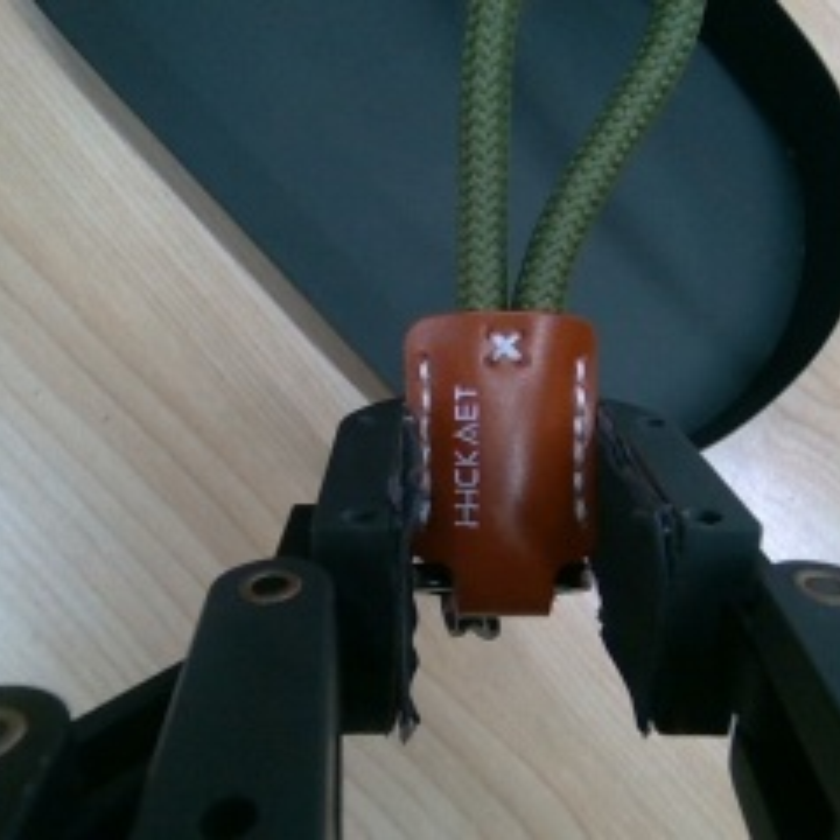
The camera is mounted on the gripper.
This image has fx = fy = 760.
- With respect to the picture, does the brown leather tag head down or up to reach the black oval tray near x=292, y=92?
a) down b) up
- b)
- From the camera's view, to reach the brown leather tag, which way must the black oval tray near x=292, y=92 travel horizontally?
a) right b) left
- a)
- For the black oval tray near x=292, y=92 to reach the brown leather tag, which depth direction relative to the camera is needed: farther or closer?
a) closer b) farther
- a)
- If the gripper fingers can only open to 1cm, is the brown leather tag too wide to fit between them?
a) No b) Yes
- b)
